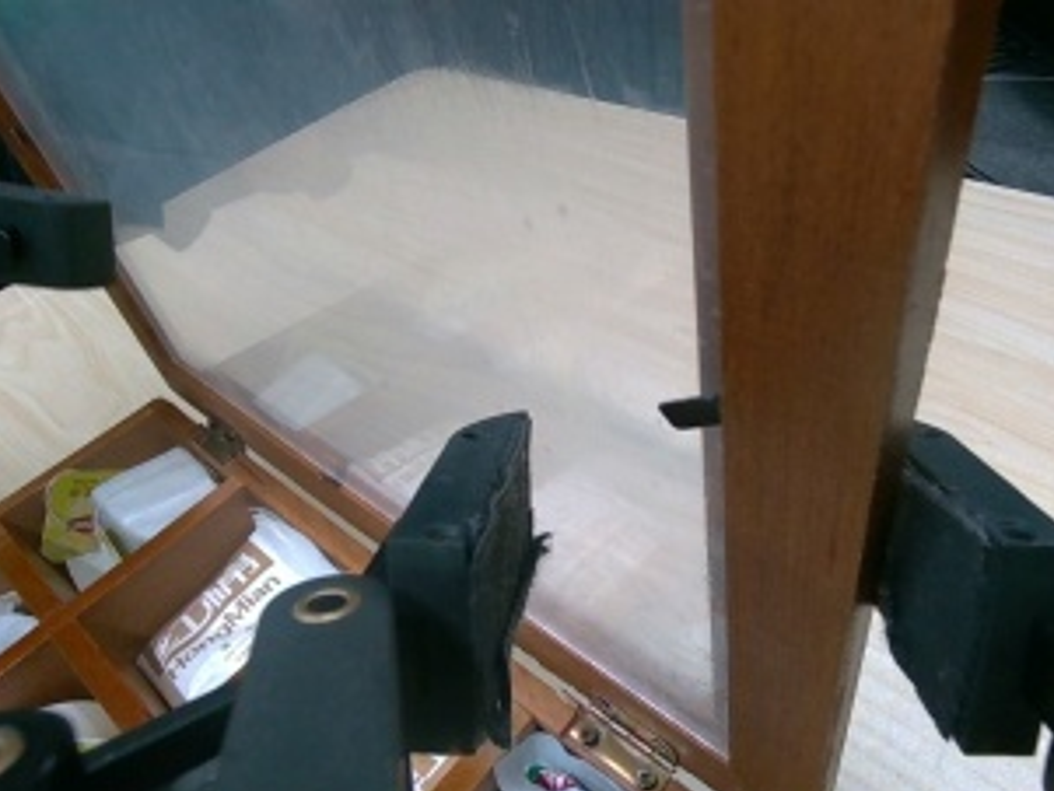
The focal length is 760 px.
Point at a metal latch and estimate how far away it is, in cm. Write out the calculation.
Position in the image: (607, 740)
Opposite edges: (575, 718), (668, 780)
Span in the image = sqrt((668 - 575)^2 + (780 - 718)^2) = 112 px
Physical span: about 2.4 cm
Distance from the camera = focal length * physical span / span in the image = 760 * 2.4 / 112 = 16.3 cm
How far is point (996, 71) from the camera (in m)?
1.779
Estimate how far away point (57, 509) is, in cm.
25.3
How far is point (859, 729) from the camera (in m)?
0.210
